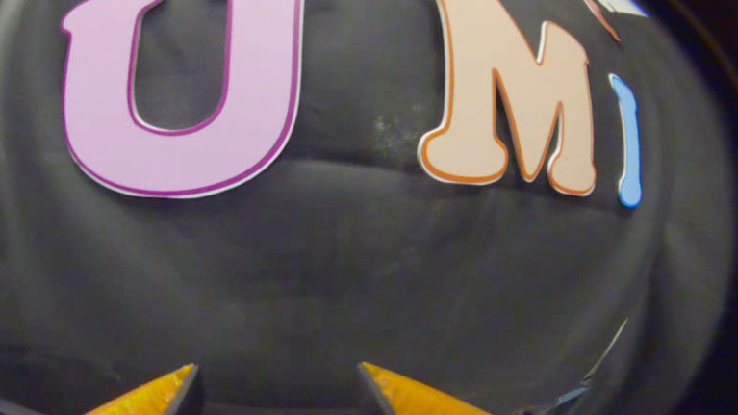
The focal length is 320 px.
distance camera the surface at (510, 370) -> Approx. 0.406 m
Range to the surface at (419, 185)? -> Approx. 0.295 m
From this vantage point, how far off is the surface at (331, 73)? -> Approx. 0.249 m
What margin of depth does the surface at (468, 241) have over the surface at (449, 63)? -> Approx. 0.071 m
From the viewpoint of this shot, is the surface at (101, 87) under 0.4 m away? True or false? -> True
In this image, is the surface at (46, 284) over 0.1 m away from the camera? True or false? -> True
